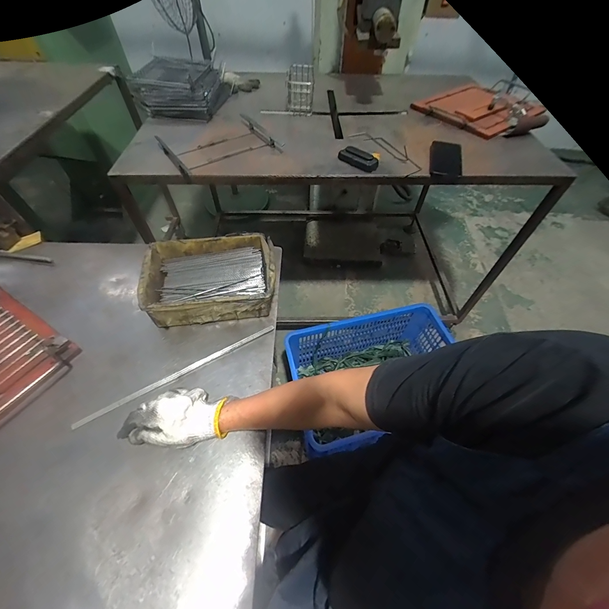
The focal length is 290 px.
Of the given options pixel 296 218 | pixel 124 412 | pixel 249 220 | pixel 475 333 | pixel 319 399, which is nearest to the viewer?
pixel 319 399

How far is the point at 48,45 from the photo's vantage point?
4.069 ft

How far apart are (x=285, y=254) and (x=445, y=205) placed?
107.0 cm

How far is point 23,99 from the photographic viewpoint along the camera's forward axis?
879 mm

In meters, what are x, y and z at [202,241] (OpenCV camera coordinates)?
(-0.218, -0.135, 0.626)

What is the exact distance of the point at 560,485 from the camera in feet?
0.559

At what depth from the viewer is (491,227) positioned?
5.467 ft

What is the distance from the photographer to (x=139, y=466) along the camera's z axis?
1.430 feet

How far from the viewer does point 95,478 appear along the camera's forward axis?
0.423 meters

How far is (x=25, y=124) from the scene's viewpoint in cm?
75.8

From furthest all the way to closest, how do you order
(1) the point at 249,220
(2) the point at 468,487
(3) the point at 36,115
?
(1) the point at 249,220 → (3) the point at 36,115 → (2) the point at 468,487

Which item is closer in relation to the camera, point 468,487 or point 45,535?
point 468,487

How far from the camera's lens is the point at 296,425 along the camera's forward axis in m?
0.408

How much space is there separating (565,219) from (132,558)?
2.109m

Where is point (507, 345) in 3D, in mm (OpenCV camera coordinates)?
(153, 31, 220)

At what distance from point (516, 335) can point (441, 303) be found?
4.227 feet

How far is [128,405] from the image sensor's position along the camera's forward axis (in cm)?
48.6

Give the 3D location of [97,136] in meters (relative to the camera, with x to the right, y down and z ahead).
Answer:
(-1.042, -0.844, 1.469)

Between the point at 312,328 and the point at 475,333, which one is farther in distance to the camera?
the point at 475,333

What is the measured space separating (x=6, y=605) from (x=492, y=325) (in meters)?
1.609

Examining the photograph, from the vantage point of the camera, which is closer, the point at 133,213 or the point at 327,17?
the point at 133,213

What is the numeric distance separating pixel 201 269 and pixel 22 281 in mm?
416

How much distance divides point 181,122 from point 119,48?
3.567 ft
